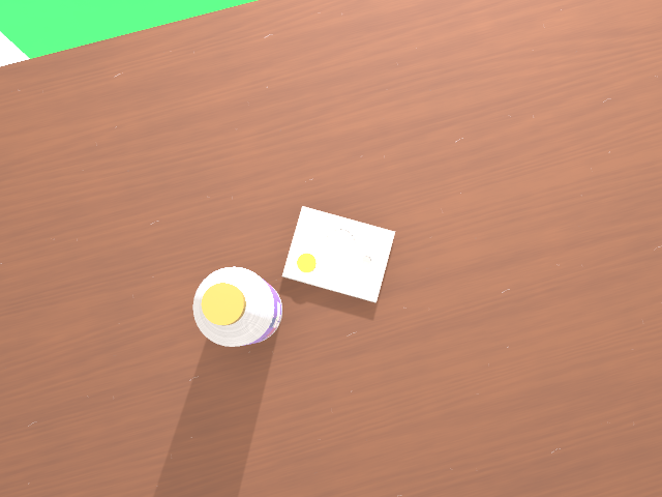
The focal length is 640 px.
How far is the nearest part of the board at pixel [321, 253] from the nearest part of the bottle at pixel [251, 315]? 1.4 cm
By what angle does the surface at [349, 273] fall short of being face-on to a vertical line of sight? 0°
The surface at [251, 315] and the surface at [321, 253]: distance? 14.9 cm
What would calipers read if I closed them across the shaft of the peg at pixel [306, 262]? 1.8 cm
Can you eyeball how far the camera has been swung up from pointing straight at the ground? 7°
